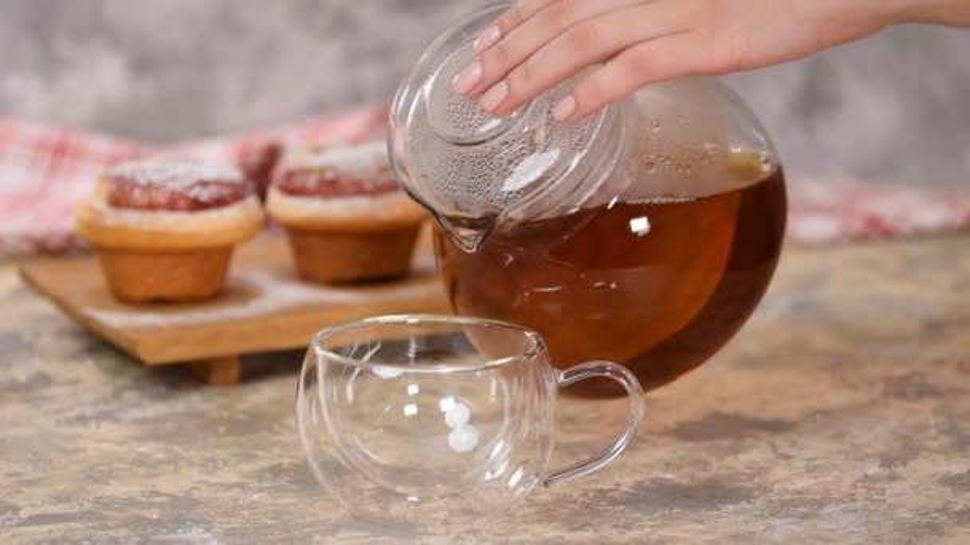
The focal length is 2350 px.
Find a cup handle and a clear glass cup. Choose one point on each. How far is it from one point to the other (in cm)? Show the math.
Cup handle: pixel (630, 427), depth ≈ 78.6 cm
Clear glass cup: pixel (437, 415), depth ≈ 76.9 cm
Difference in the image plane ≈ 6.5 cm
Depth difference = 78.6 - 76.9 = 1.7 cm
Distance = sqrt(difference in the image plane^2 + depth difference^2) = sqrt(6.5^2 + 1.7^2) = 6.7 cm
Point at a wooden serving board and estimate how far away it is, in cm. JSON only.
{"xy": [233, 311], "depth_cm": 99.4}
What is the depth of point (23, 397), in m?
0.947
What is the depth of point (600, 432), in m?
0.903
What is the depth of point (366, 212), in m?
1.034
